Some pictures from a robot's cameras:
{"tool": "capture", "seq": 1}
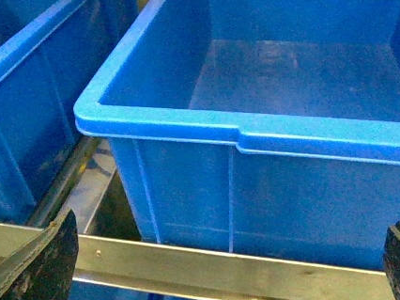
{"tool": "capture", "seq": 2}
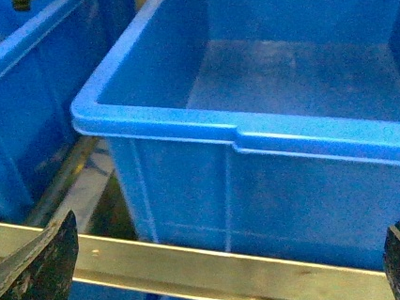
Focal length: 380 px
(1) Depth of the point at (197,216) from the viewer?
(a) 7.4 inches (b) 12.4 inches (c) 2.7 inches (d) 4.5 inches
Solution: (b) 12.4 inches
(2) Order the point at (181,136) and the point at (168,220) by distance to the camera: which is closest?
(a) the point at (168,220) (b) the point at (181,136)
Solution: (b) the point at (181,136)
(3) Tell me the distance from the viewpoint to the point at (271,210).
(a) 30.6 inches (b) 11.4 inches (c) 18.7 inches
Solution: (b) 11.4 inches
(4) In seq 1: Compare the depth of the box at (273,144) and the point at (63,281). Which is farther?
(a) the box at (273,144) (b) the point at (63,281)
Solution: (a) the box at (273,144)
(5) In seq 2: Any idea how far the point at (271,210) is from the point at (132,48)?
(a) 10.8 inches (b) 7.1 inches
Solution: (b) 7.1 inches
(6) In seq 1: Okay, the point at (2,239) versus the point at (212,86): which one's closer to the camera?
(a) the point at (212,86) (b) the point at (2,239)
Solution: (b) the point at (2,239)
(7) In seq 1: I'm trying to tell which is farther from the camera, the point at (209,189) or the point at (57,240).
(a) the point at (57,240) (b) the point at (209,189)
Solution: (b) the point at (209,189)
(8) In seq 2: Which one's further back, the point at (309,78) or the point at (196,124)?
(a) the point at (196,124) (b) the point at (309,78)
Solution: (b) the point at (309,78)
